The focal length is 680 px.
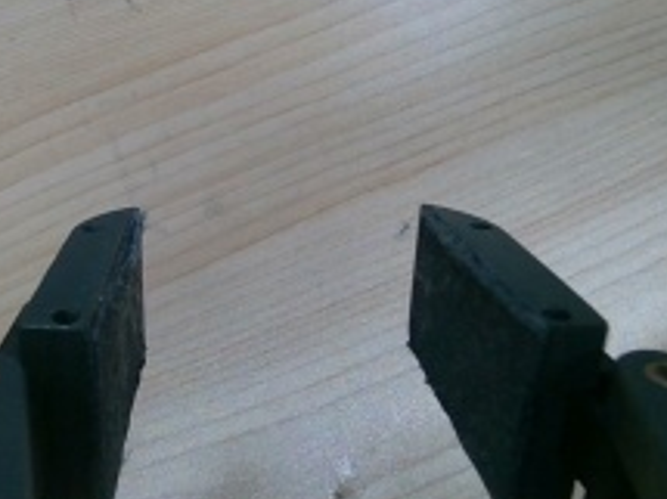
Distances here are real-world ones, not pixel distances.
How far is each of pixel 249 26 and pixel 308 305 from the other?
0.105 meters

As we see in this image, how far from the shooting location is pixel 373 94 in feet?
0.673

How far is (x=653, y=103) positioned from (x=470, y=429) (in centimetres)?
14.2

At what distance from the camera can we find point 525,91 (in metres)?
0.205

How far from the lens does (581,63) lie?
0.210 meters

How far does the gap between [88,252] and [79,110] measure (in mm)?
135

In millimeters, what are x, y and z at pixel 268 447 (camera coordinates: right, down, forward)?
(-15, 44, 152)

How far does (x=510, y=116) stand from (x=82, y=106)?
5.10 inches

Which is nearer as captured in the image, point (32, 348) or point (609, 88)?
point (32, 348)

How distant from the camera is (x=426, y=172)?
0.625ft

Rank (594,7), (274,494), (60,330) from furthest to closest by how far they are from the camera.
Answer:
1. (594,7)
2. (274,494)
3. (60,330)

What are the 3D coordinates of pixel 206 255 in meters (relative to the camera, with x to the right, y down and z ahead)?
(-0.034, 0.002, 0.177)

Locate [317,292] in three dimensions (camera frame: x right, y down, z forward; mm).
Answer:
(-5, 11, 172)

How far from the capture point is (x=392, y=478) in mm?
150

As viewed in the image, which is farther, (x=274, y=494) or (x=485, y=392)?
(x=274, y=494)

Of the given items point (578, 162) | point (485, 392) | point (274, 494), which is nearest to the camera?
point (485, 392)

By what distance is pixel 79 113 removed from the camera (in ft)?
0.668

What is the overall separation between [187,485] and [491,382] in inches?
3.39

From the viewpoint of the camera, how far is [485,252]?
0.307ft

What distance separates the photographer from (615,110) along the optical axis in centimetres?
20.1

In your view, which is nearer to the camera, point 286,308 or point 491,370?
point 491,370

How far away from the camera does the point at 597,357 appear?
79mm

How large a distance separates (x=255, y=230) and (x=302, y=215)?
0.52 inches
